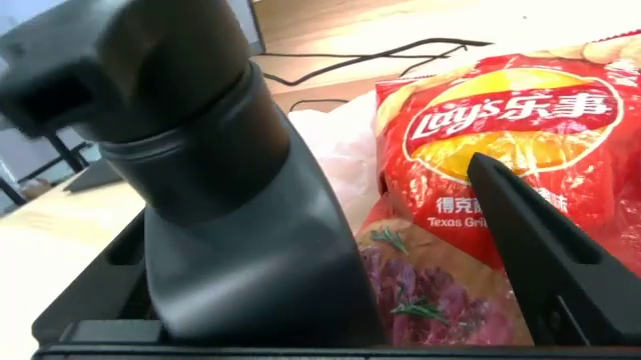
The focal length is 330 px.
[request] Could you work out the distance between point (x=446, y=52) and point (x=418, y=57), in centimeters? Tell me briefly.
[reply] A string stretched from point (x=446, y=52) to point (x=418, y=57) would measure 3 cm.
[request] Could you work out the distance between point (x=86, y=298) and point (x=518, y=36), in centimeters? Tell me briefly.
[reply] A string stretched from point (x=86, y=298) to point (x=518, y=36) would measure 47 cm.
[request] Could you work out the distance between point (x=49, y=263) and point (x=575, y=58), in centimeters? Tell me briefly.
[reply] A string stretched from point (x=49, y=263) to point (x=575, y=58) would measure 45 cm.
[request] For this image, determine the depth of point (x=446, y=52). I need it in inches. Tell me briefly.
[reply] From the viewpoint of this photo, point (x=446, y=52) is 17 in away.
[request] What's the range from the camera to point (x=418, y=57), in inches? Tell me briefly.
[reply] Measured from the camera, point (x=418, y=57) is 17 in away.
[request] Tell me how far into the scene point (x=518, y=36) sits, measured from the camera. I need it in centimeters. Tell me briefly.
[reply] Along the camera's viewing axis, point (x=518, y=36) is 39 cm out.
